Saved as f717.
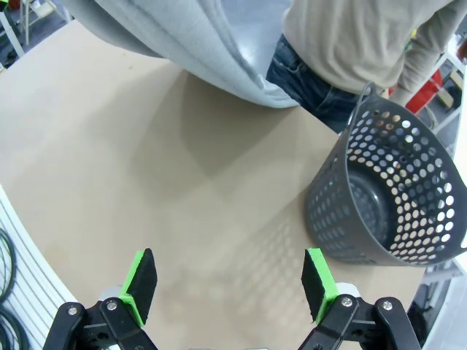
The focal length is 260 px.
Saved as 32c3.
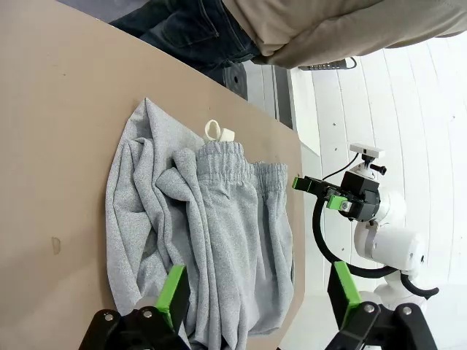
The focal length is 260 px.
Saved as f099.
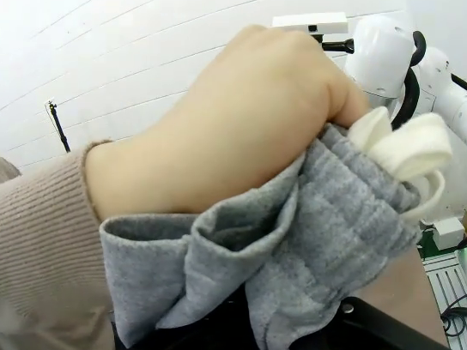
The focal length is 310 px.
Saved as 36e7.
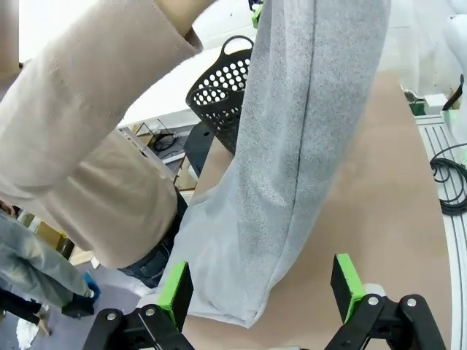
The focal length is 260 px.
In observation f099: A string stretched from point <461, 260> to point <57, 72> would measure 238.5 cm.
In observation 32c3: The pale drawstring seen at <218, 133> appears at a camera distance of 35.1 cm.
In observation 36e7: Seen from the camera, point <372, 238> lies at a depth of 43.3 cm.
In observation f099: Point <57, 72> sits 182.5 cm from the camera.
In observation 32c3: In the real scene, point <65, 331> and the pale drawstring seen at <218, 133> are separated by 29.0 cm, point to point.
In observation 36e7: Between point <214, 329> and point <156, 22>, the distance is 49.1 cm.
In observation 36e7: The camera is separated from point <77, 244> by 52.5 cm.
